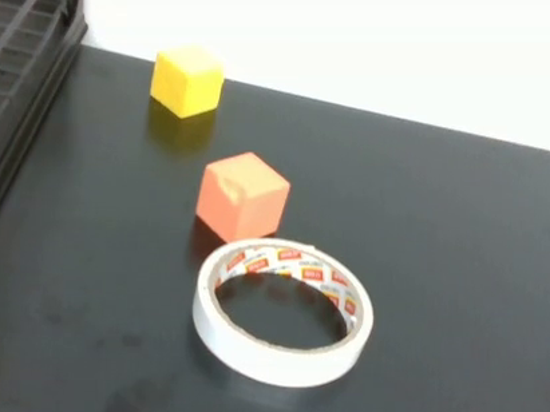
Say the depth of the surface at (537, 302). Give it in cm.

49.5 cm.

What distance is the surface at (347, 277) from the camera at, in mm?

437 mm.

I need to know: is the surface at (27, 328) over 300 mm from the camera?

Yes.

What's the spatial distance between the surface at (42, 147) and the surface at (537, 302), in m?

0.314 m.

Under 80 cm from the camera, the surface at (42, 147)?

Yes.

